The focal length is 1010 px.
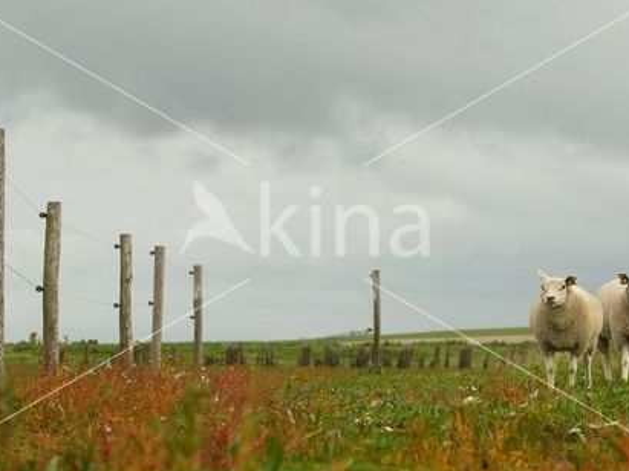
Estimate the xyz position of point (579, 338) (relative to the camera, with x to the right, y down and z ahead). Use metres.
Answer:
(5.16, 2.01, 19.77)

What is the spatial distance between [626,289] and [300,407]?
8098 millimetres

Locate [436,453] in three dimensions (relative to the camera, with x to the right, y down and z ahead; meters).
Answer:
(1.18, 2.10, 9.77)

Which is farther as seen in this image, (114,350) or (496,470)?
(114,350)

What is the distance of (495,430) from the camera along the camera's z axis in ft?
40.7

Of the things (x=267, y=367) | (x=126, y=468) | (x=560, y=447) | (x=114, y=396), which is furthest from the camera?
(x=267, y=367)

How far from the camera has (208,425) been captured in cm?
1104

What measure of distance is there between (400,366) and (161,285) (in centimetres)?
1584

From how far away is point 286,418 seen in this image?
1248 cm

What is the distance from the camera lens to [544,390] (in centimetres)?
1763

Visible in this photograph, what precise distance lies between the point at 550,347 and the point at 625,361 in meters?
1.45

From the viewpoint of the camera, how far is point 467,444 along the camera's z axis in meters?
10.3

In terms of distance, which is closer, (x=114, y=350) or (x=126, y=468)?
(x=126, y=468)

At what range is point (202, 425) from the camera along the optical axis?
1084 centimetres

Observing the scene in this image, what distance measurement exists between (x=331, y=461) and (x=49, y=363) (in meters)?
14.9

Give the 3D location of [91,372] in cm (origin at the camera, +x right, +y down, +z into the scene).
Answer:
(-435, 267, 1968)

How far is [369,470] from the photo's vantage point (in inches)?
335

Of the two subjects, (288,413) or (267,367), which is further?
(267,367)

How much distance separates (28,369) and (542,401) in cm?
2052

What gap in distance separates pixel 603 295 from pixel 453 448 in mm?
12348

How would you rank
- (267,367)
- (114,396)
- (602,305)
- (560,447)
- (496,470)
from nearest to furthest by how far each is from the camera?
(496,470) → (560,447) → (114,396) → (602,305) → (267,367)

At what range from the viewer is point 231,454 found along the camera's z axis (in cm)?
789

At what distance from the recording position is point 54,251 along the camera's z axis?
23.2 meters
